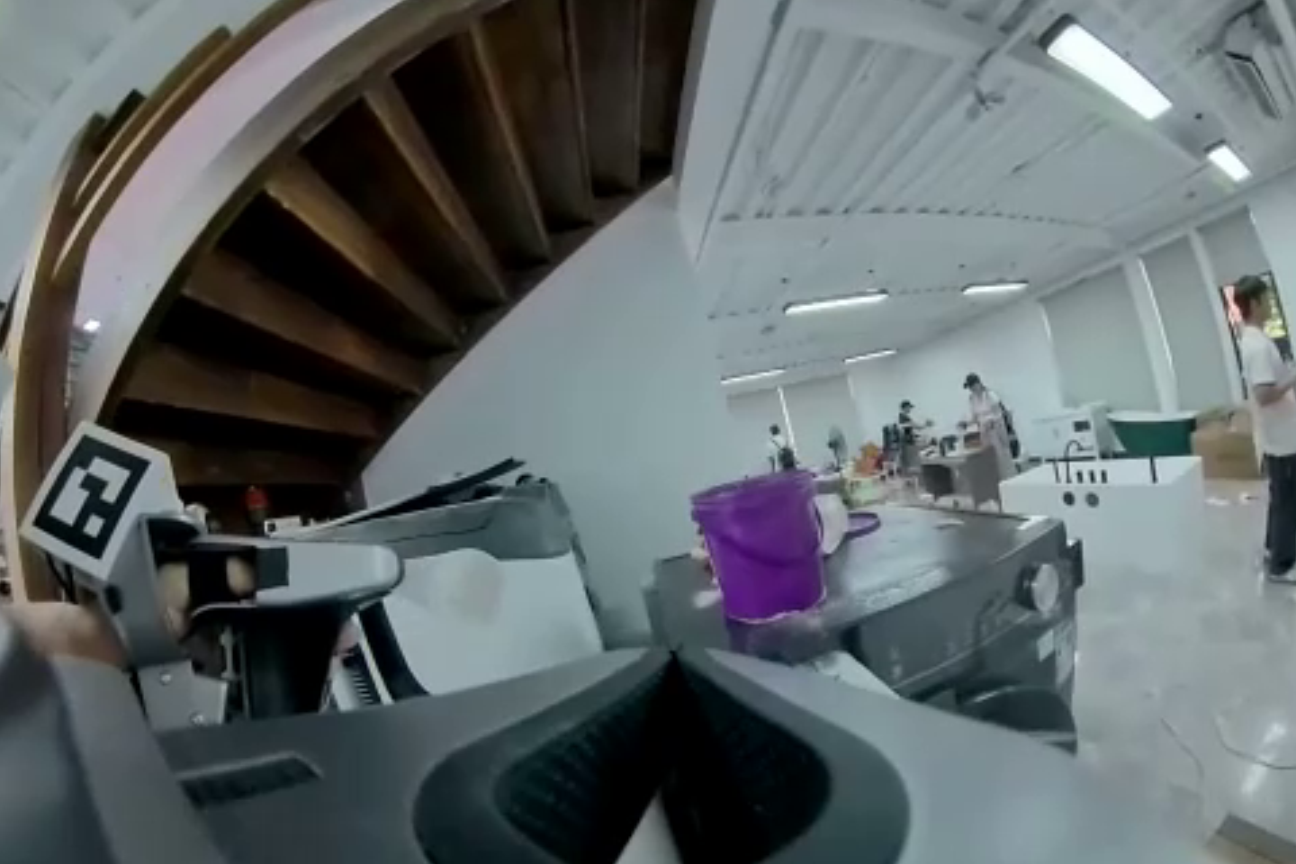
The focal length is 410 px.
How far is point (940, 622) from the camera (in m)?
0.416
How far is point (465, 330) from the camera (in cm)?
166.6
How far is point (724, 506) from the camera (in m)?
0.475
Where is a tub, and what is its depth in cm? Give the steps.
Pixel: (765, 544)
Edges: (711, 560), (822, 535)
Apparent span = sqrt((822 - 711)^2 + (560 - 535)^2) = 114 px
Real span: about 14.1 cm
Distance = focal length * real span / apparent span = 410 * 14.1 / 114 = 50.7 cm
